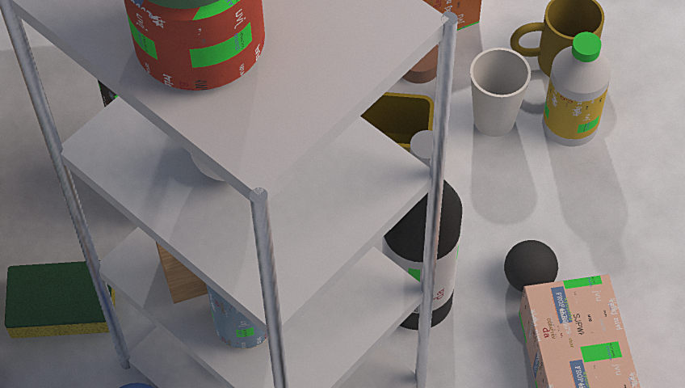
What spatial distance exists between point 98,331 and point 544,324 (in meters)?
0.462

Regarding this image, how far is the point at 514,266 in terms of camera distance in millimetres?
1546

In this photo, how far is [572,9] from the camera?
1706 mm

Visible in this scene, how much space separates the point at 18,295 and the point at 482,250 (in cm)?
49.4

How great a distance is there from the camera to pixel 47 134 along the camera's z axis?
1162 millimetres

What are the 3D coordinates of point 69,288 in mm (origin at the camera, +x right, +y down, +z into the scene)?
(-285, 98, 1558)

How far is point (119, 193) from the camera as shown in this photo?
1.169 metres

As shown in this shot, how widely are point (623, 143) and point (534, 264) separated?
0.735 feet

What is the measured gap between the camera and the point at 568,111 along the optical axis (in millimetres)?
1620

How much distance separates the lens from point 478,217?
1631mm

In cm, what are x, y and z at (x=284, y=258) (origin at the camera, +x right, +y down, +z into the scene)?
(-4.4, 4.9, 113.8)

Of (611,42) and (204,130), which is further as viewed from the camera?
(611,42)

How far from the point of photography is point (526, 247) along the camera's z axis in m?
1.549

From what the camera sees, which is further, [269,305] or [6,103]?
[6,103]

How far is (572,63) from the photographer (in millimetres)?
1577

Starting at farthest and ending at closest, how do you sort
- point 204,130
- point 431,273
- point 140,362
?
point 140,362 → point 431,273 → point 204,130

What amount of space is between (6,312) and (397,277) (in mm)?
445
